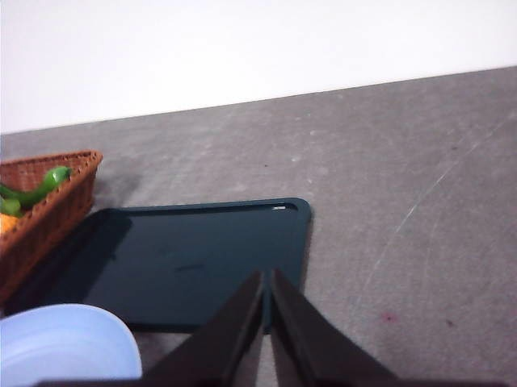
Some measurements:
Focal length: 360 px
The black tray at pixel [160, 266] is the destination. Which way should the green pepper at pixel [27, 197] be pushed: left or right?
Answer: Right
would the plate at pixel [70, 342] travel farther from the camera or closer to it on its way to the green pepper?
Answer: Farther
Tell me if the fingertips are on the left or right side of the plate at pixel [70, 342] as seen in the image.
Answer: Right
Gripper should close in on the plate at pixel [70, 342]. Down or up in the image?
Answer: Down
